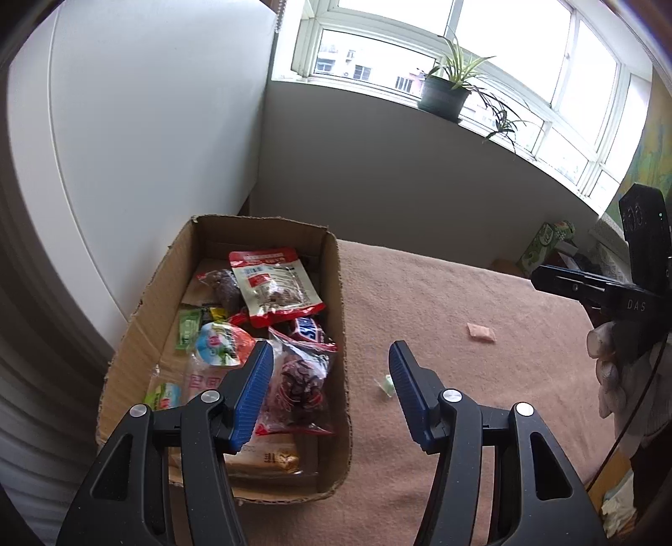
depth reading for the spot at pixel (125, 387): 0.137 m
the spot at pixel (352, 386) camera range: 0.227 m
estimated depth of the potted plant at (445, 94): 0.536 m
camera depth of the pink wrapped candy at (480, 332): 0.298 m
